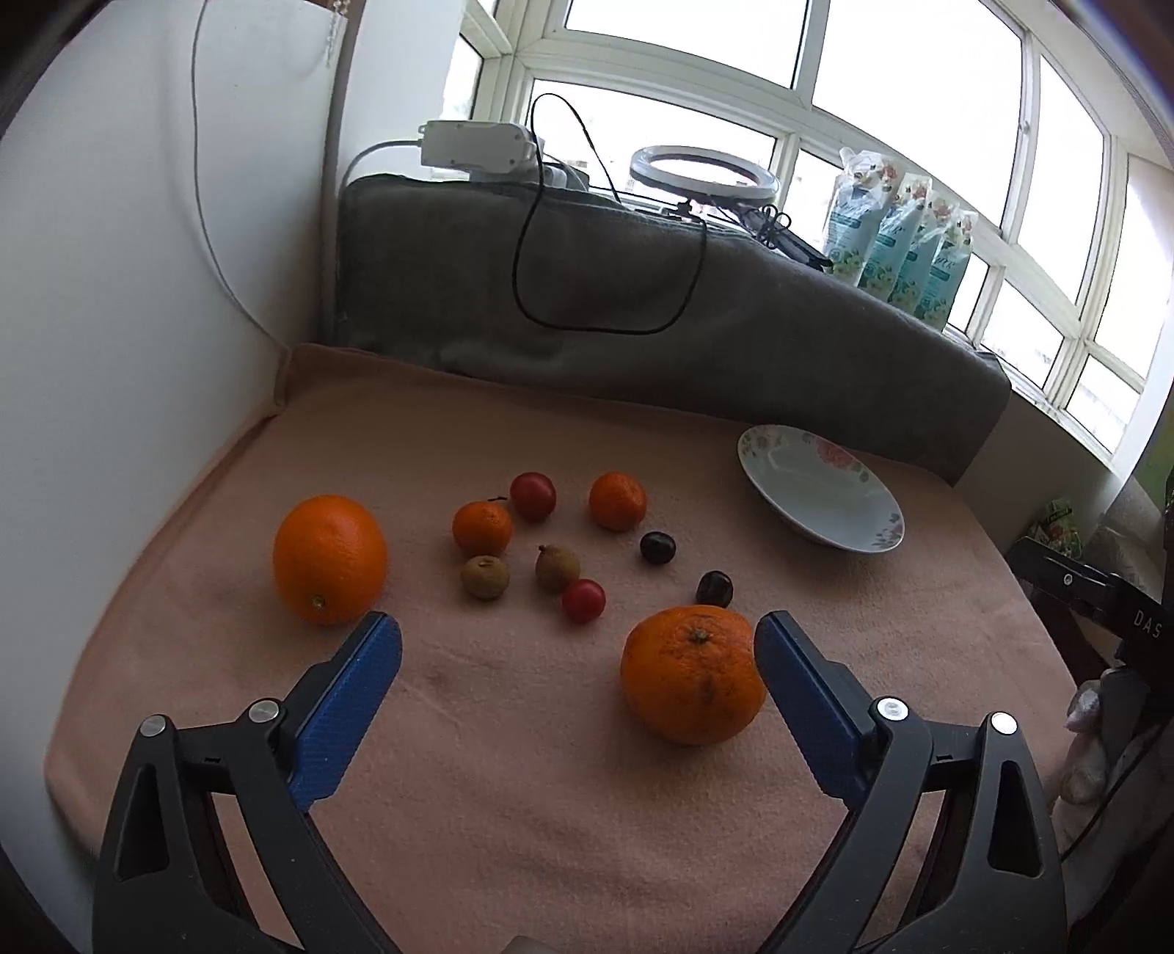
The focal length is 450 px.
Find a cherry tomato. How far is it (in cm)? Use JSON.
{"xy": [585, 597], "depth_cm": 24.1}
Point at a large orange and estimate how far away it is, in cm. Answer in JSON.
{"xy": [328, 544], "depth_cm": 19.1}
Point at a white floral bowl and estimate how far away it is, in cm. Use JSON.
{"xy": [805, 475], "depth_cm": 40.6}
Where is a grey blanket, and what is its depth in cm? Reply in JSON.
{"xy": [772, 339], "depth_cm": 37.6}
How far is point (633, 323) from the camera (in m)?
0.382
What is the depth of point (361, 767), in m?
0.154
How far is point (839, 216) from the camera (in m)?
0.479
